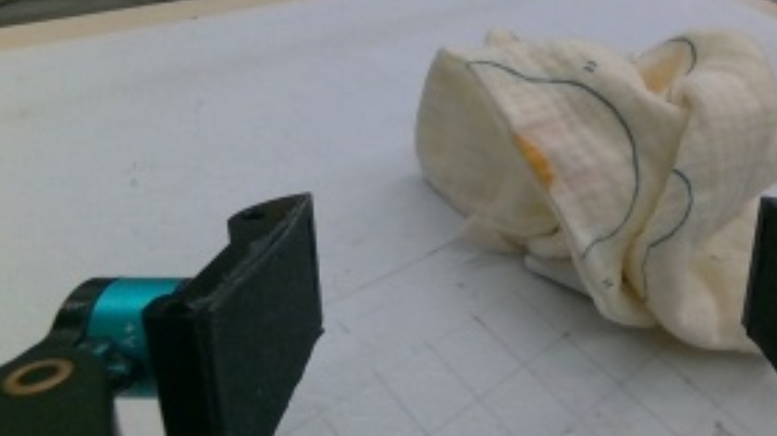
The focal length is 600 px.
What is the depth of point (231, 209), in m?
0.23
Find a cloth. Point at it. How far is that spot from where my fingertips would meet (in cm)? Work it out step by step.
Where the fingertips would meet: pixel (526, 242), depth: about 11.4 cm
Cloth: pixel (609, 176), depth: about 19.4 cm
Forward = object depth - fingertip depth = 19.4 - 11.4 = 8.0 cm
Right of the fingertips: about 3.4 cm
Down from the fingertips: about -1.6 cm
Straight-line distance = sqrt(forward^2 + right^2 + down^2) = sqrt(8.0^2 + 3.4^2 + (-1.6)^2) = 8.8 cm
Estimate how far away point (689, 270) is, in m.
0.20
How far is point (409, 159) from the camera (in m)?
0.27
